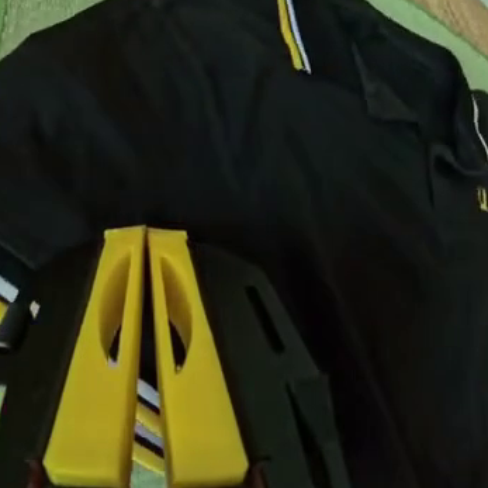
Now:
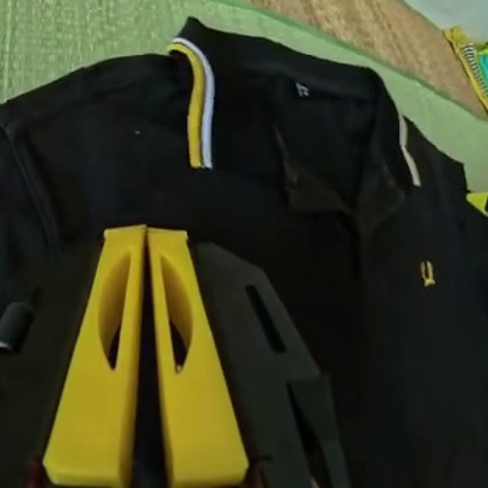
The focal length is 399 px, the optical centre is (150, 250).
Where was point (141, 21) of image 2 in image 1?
out of view
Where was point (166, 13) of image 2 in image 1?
out of view
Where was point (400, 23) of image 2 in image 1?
out of view
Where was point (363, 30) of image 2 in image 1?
out of view
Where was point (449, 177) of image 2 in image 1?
out of view
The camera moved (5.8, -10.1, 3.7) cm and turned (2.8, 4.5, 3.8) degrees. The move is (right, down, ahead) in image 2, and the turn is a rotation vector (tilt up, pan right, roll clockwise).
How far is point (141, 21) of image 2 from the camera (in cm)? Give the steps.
Match in image 1: out of view, so can't triangulate
Depth ≈ 33.6 cm
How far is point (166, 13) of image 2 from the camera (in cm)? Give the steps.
Match in image 1: out of view, so can't triangulate
Depth ≈ 35.3 cm
